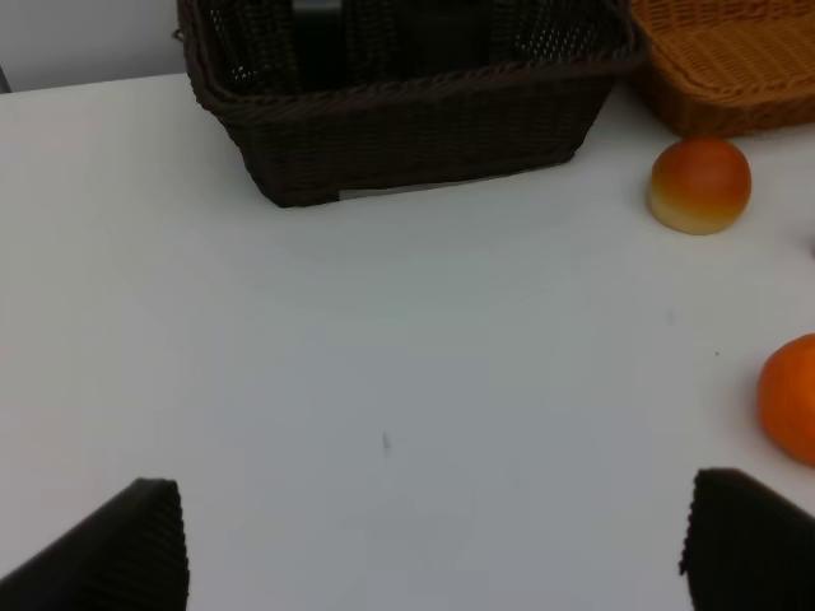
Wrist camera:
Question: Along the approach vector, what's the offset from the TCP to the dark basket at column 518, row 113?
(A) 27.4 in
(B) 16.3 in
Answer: B

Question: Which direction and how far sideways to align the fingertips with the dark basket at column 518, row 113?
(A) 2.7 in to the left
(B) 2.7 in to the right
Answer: B

